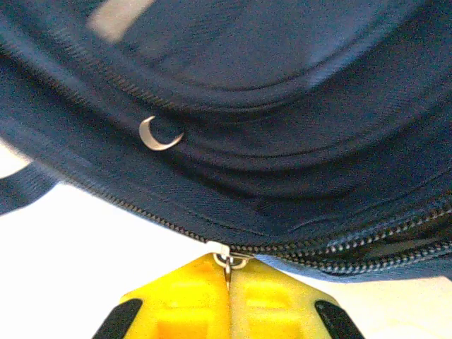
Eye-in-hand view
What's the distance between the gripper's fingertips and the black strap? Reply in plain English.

About 16.4 centimeters straight-line.

